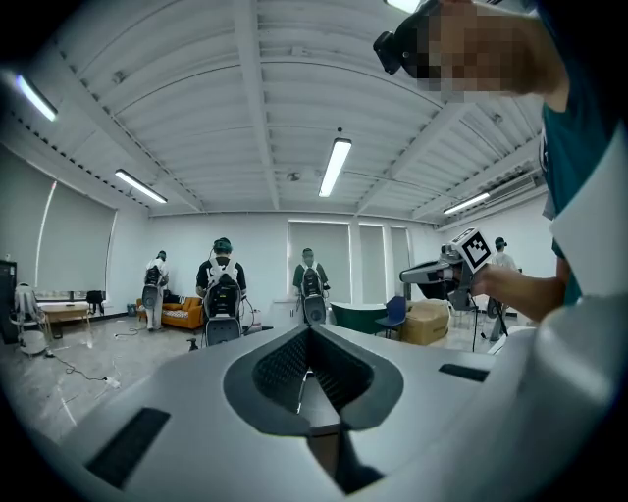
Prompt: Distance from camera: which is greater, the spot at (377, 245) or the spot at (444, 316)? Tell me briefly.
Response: The spot at (377, 245), it's more distant.

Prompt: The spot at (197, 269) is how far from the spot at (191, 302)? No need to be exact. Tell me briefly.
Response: Looks like 0.8m.

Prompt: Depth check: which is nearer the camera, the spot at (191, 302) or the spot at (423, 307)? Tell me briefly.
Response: The spot at (423, 307) is closest.

